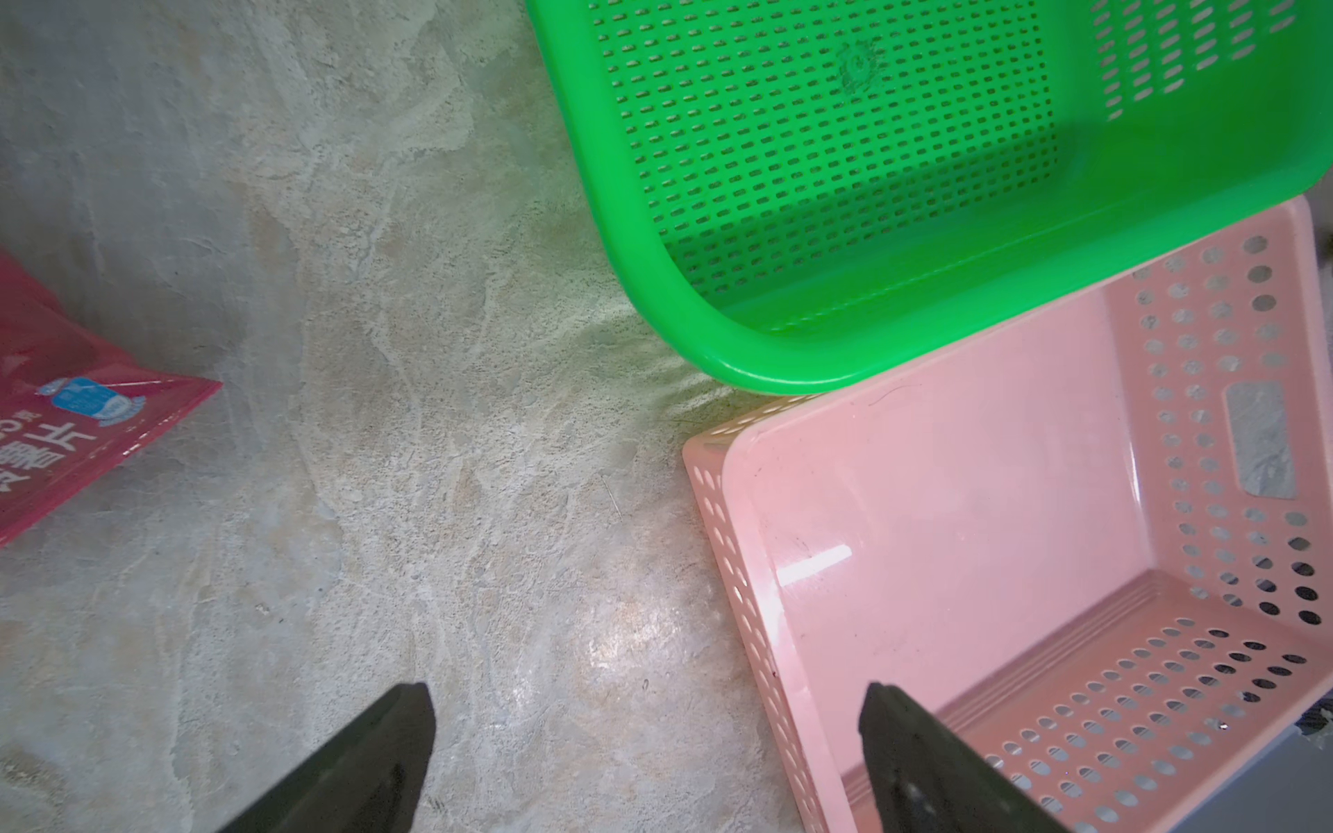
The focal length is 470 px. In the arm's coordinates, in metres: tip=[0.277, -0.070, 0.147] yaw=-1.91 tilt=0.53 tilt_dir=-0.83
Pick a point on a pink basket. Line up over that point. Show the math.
Pink basket: pixel (993, 533)
Going straight down, the gripper lands at: (576, 542)
Gap right in the picture: about 0.257 m
Gap up in the picture: about -0.009 m
Picture right, in the arm's axes = (cos(yaw), sin(yaw)) = (cos(-1.91), sin(-1.91)) = (-0.333, -0.943)
Picture up, in the arm's axes = (-sin(yaw), cos(yaw)) = (0.943, -0.333)
Move = gap right * picture right + gap up * picture up = 0.257 * (-0.333, -0.943) + (-0.009) * (0.943, -0.333) = (-0.094, -0.239) m
Target = tip + move = (0.277, -0.070) + (-0.094, -0.239) = (0.183, -0.309) m
Length of the move = sqrt((-0.094)^2 + (-0.239)^2) = 0.257 m
Lined up before moving (within 0.02 m)? 0.257 >= 0.02, so no
